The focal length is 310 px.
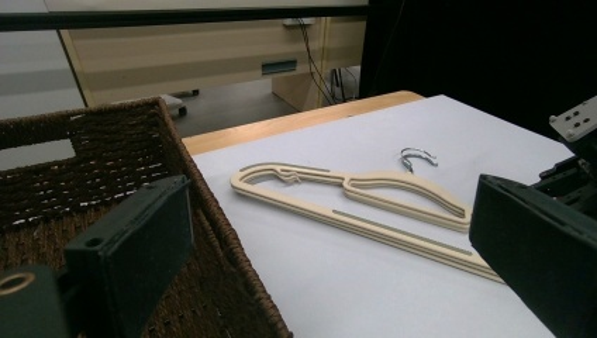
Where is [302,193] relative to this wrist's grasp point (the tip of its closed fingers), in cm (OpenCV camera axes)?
(-0.6, 2.5, 28.6)

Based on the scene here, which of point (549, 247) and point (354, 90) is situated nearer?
point (549, 247)

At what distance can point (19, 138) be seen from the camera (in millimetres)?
283

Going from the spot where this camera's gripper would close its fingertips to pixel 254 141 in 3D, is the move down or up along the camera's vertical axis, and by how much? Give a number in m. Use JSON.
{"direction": "up", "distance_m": 0.053}

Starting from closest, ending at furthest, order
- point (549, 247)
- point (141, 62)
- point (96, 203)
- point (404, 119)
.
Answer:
1. point (549, 247)
2. point (96, 203)
3. point (404, 119)
4. point (141, 62)

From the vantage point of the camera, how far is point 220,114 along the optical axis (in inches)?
77.16

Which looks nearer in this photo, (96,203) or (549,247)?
(549,247)

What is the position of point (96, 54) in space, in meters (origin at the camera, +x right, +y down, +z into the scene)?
(-0.800, -0.453, 1.196)

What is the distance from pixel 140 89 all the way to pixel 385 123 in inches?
46.61

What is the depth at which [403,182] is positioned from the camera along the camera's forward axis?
41.9 centimetres

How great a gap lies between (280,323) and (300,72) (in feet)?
5.595

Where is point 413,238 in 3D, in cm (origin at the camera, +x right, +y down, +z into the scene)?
(12.5, 7.6, 33.3)

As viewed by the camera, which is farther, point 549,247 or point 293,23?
point 293,23

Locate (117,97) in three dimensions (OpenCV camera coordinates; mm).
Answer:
(-786, -308, 1316)

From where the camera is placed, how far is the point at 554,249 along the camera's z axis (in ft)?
0.221

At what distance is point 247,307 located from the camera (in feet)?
0.539

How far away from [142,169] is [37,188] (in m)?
0.099

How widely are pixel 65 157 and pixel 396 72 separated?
1.550 m

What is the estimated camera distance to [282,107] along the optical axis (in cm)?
209.7

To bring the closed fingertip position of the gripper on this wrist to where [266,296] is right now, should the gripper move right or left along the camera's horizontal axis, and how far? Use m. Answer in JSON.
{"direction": "left", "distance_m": 0.024}

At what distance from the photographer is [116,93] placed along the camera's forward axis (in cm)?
130.5

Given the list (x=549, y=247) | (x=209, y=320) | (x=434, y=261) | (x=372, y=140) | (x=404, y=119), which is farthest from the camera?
(x=404, y=119)

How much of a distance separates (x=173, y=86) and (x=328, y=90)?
931 millimetres

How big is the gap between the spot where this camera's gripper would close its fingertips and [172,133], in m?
0.202

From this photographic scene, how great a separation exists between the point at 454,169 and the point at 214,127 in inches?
61.38

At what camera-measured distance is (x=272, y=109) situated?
206.2 cm

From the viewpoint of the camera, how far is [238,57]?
149.5cm
